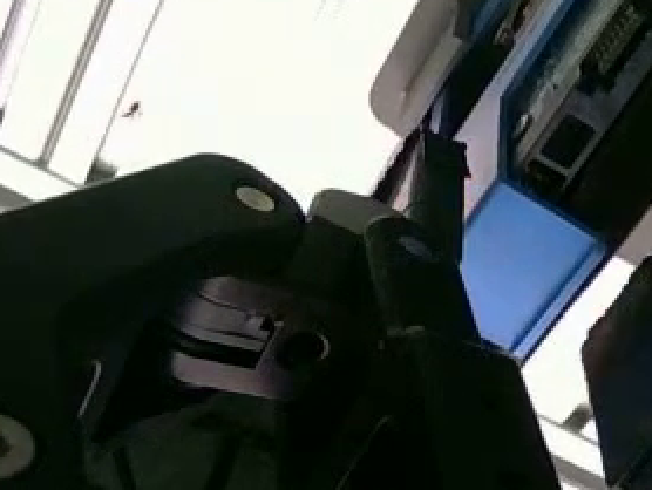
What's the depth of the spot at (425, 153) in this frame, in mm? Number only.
143
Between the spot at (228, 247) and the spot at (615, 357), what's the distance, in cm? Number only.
7.1
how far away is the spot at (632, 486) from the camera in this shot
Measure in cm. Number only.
12.0
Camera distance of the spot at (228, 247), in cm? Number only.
10.1
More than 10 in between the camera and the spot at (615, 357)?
nope
